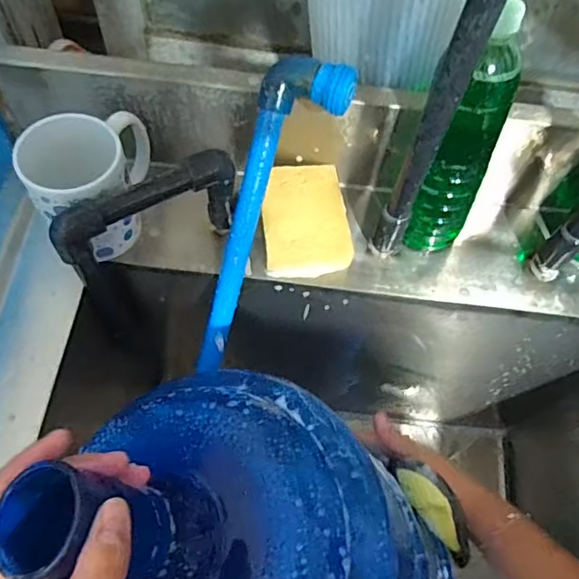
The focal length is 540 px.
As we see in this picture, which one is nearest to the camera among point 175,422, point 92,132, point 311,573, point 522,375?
point 311,573

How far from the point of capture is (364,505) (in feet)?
1.026

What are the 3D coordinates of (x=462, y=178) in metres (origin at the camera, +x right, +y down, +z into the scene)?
(0.137, -0.085, 0.444)

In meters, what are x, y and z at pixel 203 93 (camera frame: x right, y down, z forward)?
(-0.072, -0.161, 0.469)

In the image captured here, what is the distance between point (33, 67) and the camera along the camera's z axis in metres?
0.468

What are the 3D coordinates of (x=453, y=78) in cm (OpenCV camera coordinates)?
(9.7, -12.3, 33.8)

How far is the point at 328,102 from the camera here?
41.6 centimetres

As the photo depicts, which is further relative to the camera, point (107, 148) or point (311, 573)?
point (107, 148)

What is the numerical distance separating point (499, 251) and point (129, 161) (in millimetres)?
356

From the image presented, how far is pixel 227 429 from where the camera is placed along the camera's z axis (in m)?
0.336

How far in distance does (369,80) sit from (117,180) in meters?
0.219

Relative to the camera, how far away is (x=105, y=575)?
0.227m

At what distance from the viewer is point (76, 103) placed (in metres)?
0.485

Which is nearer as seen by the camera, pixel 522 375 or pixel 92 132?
pixel 92 132

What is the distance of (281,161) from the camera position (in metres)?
0.521

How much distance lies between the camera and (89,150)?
431 mm

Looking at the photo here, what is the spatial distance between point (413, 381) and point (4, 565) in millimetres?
643

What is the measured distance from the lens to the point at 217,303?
1.587 feet

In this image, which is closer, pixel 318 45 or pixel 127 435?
pixel 127 435

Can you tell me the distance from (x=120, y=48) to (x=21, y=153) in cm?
23.6

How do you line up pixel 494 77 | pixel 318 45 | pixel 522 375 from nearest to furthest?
pixel 494 77
pixel 318 45
pixel 522 375

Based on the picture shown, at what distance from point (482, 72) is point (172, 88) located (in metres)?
0.244

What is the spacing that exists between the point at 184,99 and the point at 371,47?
15.8 cm
